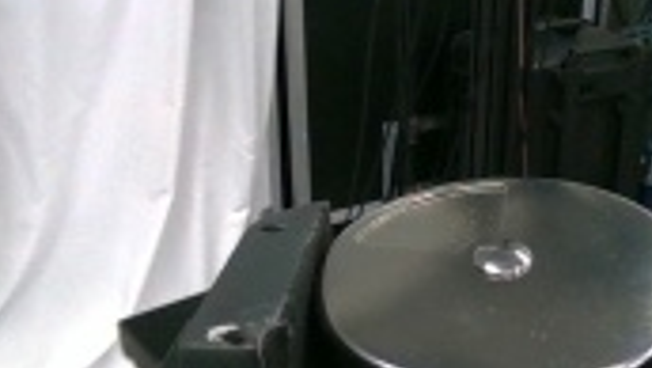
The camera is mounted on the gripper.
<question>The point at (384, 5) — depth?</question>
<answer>Maybe 2.07 m.</answer>
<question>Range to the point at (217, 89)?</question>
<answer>The depth is 1.86 m.</answer>
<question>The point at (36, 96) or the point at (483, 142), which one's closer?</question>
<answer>Closer: the point at (483, 142)</answer>
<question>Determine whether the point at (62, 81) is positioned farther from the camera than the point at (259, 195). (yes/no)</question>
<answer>No.</answer>
